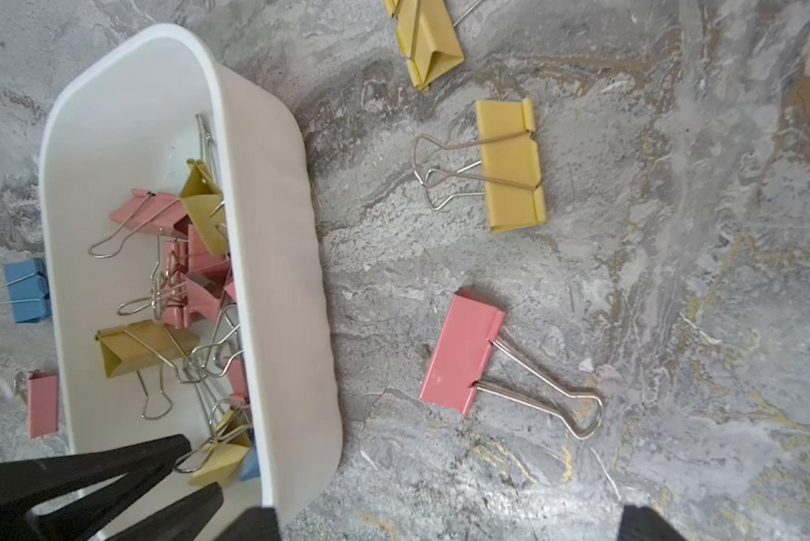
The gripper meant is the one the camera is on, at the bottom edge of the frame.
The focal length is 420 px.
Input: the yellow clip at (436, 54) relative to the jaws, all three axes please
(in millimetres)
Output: 9 millimetres to the left, then 92 millimetres up, then 151 millimetres forward
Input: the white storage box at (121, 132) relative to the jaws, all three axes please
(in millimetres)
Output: 209 millimetres to the left, then 53 millimetres up, then 211 millimetres forward
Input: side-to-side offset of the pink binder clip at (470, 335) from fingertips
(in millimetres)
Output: 7 millimetres to the right
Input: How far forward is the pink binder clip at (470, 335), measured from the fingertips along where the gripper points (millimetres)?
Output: 101 millimetres
